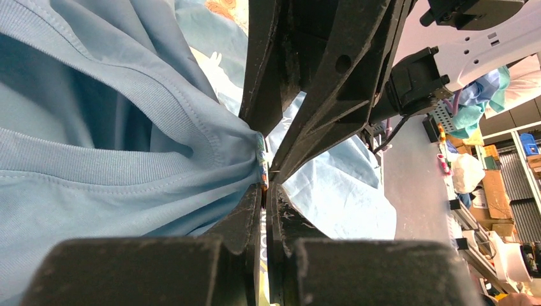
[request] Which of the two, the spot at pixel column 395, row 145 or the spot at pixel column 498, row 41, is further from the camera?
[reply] The spot at pixel column 395, row 145
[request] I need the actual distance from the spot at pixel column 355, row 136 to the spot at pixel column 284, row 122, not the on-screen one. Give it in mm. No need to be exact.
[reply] 121 millimetres
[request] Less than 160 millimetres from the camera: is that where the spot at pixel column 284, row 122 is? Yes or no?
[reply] No
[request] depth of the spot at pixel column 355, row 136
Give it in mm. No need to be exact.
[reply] 395 millimetres
